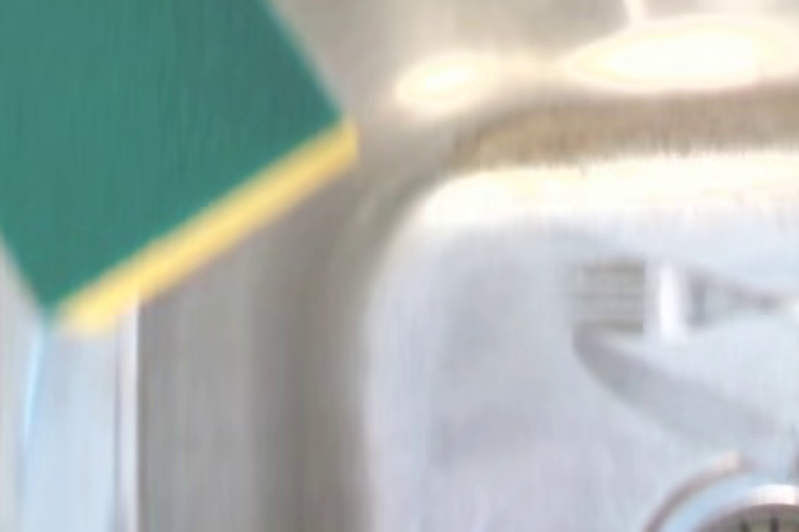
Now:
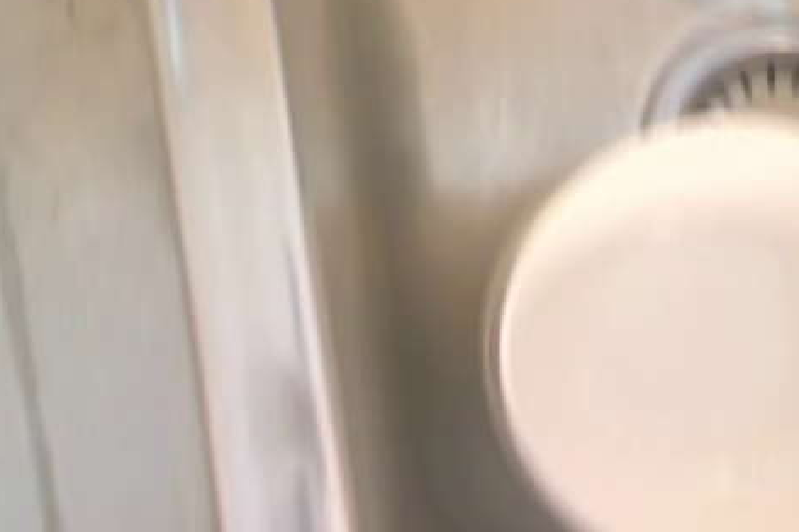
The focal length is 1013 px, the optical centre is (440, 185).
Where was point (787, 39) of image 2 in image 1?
[793, 492]
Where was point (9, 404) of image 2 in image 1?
out of view
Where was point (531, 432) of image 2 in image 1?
out of view
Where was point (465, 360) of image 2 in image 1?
out of view
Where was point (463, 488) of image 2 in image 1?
out of view
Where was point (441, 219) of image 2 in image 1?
out of view
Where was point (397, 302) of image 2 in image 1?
out of view
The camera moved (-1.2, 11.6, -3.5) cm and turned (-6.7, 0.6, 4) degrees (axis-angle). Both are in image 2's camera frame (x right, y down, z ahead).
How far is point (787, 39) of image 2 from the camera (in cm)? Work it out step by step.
Same point in image 1: (793, 492)
Lens distortion: small
With the camera's turn undone = (793, 492) rotated by (6.7, -0.6, -4) degrees = (788, 342)
Disparity in y = 342 - 39 = 303 px
Pixels from centre = 342 - 185 = 157 px
Depth = (focal length · move down - pixels from centre · move ahead) / disparity = (1013 · 11.6 - 157 · (-3.5)) / 303 = (11750.8 - (-549.5)) / 303 = 12300.3 / 303 = 40.6 cm
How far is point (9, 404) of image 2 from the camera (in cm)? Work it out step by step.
Same point in image 1: out of view, so can't triangulate
Estimated depth ≈ 40.2 cm
